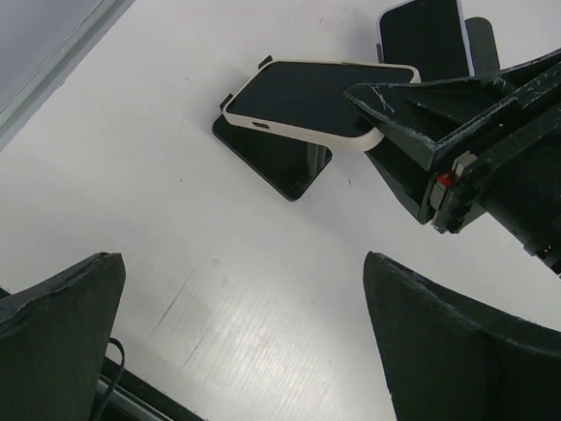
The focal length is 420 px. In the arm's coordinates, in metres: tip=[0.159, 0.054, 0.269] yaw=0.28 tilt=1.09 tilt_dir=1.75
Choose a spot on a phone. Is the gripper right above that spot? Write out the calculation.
Phone: pixel (420, 26)
Going straight down, the gripper lands at: (190, 282)
Offset right in the image: about 0.198 m
Offset up in the image: about 0.233 m
Image right, in the arm's axes = (cos(yaw), sin(yaw)) = (cos(0.28), sin(0.28)) = (0.961, 0.276)
Image up, in the arm's axes = (-sin(yaw), cos(yaw)) = (-0.276, 0.961)
Move = offset right * image right + offset up * image up = 0.198 * (0.961, 0.276) + 0.233 * (-0.276, 0.961) = (0.126, 0.279) m
New position = tip + move = (0.159, 0.054) + (0.126, 0.279) = (0.285, 0.333) m
Length of the move = sqrt(0.126^2 + 0.279^2) = 0.306 m
Lined up (within 0.02 m)? 0.306 >= 0.02, so no
